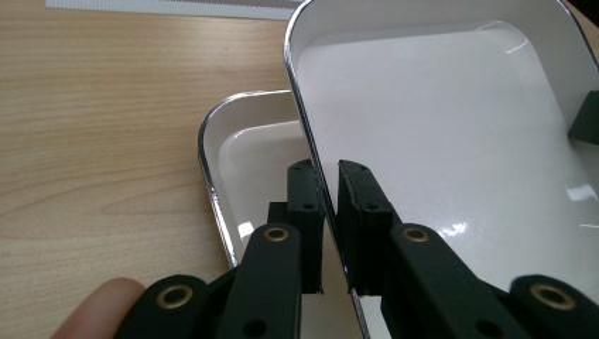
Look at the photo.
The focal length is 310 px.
- Tell me whether the lifted tray at (452, 127) is closer to the camera than the point at (424, 253).
(A) Yes (B) No
- B
- Tell me whether the point at (425, 21) is closer to the camera than the point at (157, 225).
(A) No (B) Yes
- A
- Tell me whether the point at (408, 178) is closer to the camera than the point at (279, 238).
(A) No (B) Yes
- A
- Tell me whether the point at (113, 47) is closer to the camera than the point at (139, 274).
(A) Yes (B) No
- B
